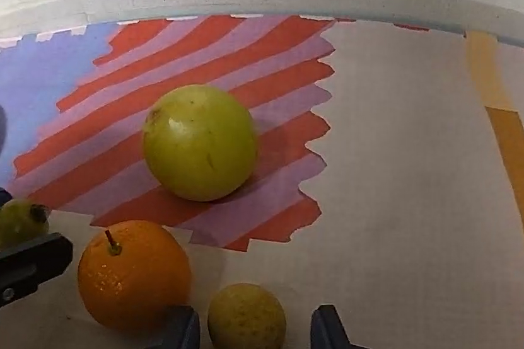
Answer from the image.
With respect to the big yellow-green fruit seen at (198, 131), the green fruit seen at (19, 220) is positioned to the left in the frame.
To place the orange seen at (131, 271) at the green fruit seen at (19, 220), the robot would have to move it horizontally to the left in the image.
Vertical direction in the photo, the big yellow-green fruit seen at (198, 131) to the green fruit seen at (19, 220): down.
